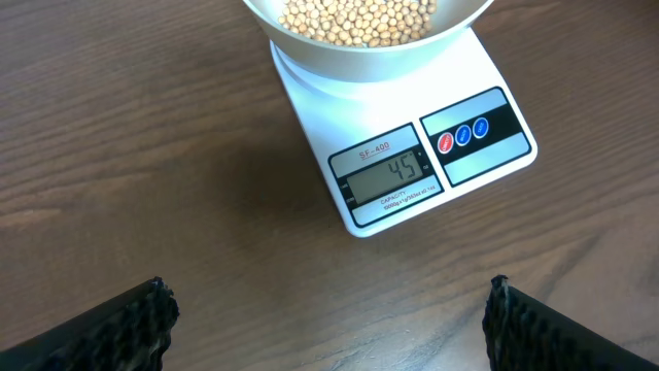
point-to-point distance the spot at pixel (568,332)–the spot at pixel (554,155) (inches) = 9.0
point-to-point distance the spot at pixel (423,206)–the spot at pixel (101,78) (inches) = 11.2
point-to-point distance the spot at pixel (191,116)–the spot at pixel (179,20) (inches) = 3.8
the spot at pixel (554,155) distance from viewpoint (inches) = 10.0
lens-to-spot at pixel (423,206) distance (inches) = 9.2
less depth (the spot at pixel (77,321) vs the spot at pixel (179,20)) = spot at pixel (77,321)
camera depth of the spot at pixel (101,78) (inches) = 11.1
